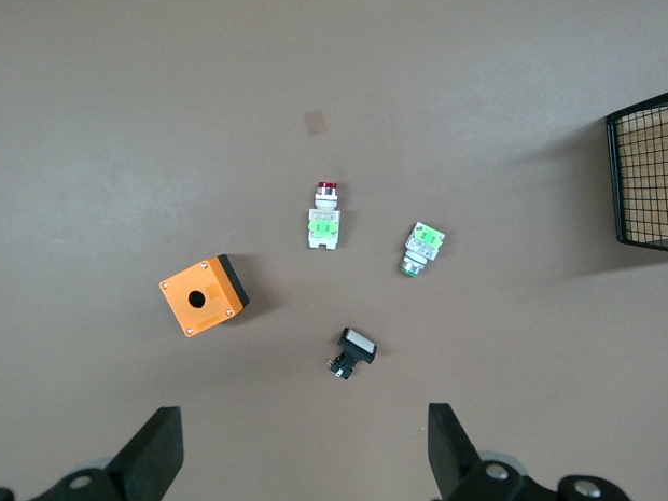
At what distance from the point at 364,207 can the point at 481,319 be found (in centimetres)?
21.0

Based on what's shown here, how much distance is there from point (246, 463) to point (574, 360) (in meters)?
0.475

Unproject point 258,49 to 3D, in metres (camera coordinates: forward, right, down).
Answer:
(0.524, -0.095, -0.252)

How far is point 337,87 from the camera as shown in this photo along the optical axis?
521 millimetres

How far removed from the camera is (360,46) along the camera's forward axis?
51.2 cm

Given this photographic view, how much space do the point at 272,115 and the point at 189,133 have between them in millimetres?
112

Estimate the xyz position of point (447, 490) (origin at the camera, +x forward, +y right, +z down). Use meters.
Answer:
(0.118, 0.033, 0.069)

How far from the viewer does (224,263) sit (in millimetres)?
545

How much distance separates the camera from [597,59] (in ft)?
1.609

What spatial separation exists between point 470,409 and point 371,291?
8.28 inches

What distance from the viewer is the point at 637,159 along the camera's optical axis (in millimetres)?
484

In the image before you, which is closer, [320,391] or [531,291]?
[531,291]

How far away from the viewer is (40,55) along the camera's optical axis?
0.549 m

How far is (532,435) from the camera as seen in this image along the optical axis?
554 mm

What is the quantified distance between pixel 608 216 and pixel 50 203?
0.734 meters

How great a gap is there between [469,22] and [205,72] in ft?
1.085

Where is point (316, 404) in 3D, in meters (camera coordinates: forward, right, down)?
(0.576, -0.025, 0.214)

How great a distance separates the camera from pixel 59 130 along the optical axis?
0.560 m

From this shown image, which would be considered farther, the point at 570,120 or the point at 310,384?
the point at 310,384

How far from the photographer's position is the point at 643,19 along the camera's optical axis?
1.579 ft
